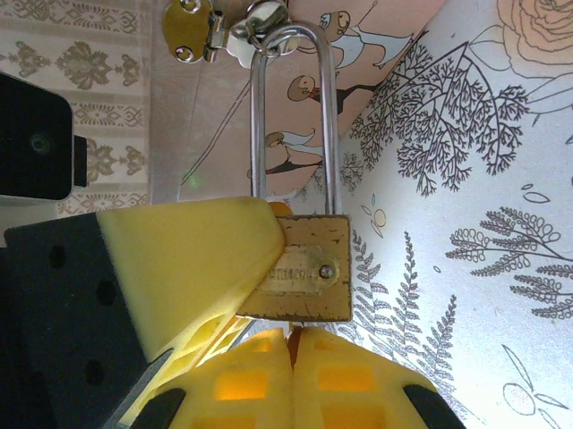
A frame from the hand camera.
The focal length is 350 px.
### What depth would a depth sensor at the camera report for the brass padlock seen at (304, 269)?
Maybe 8.2 centimeters.

### Now find how far the key seen at (297, 328) is from point (37, 248).
Around 6.5 centimeters.

### what is distance of the key seen at (297, 328) to the camera
Approximately 8.7 centimeters.

### How far does point (37, 248) lie from the point of view of this shot?
Depth: 8.2 centimeters.

### need distance point (392, 294) to the brass padlock seen at (304, 269)
~7.0 centimeters

### Nearer to camera: point (415, 64), or point (358, 231)?
Point (415, 64), by the look of it.

### Tell me how far it is between point (129, 47) and point (358, 231).
Straight line: 54.9 centimeters.

### Compute the depth of point (392, 294) in camera coordinates.
Estimated at 13.8 centimeters.

